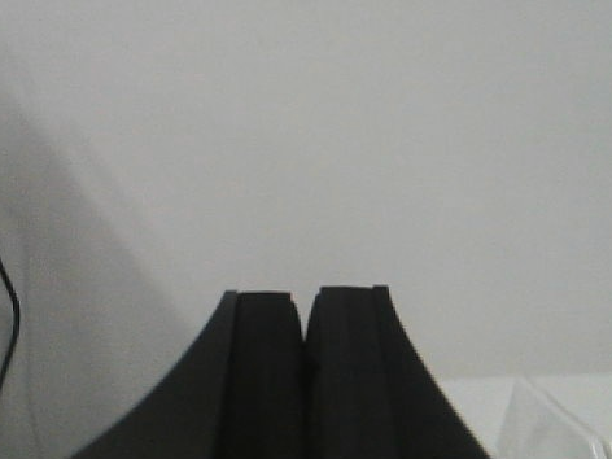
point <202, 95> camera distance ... 799 mm.
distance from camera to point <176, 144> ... 802 mm.
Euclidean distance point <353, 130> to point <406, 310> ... 240 mm.
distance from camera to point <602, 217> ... 832 mm.
